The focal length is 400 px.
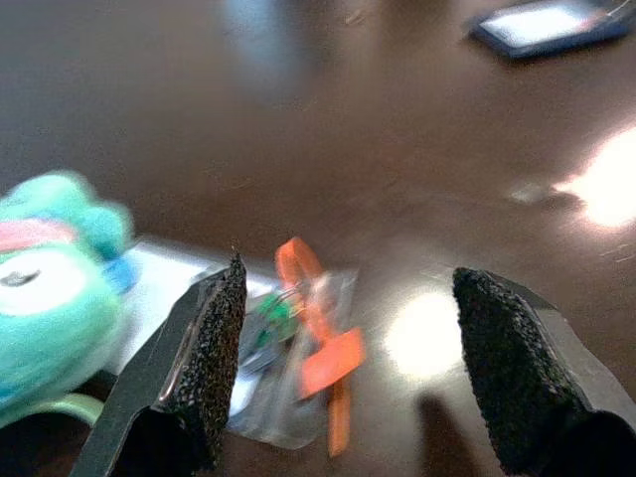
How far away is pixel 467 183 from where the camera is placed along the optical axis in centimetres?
18.9

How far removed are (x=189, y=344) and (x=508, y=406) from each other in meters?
0.063

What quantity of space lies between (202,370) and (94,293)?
0.068 m

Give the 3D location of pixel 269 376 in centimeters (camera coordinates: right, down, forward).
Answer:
(-1.6, 4.5, 12.7)

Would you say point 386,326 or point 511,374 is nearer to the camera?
point 511,374

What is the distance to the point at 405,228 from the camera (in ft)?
0.562

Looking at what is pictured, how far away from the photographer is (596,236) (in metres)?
0.160

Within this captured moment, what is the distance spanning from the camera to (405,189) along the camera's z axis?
19.0 centimetres

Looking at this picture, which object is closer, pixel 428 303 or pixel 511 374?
pixel 511 374

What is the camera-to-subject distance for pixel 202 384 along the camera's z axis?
0.235 feet

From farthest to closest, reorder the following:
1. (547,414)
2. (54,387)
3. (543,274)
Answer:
(543,274)
(54,387)
(547,414)

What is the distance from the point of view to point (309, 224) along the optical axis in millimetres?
175

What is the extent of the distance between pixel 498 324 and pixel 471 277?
18mm

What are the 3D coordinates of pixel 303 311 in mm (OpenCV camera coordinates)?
(-5, 27, 141)

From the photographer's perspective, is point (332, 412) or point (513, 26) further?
point (513, 26)

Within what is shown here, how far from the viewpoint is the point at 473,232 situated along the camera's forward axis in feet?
0.548

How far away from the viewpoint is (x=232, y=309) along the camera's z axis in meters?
0.093

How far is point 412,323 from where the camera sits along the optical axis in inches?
5.42

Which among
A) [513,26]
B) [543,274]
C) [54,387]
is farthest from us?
[513,26]

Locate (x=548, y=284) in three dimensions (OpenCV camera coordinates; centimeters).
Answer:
(8.2, 1.8, 14.4)

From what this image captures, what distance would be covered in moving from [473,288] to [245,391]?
0.074 m

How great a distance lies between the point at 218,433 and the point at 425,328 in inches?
3.18

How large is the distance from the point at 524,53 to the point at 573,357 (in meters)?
0.287
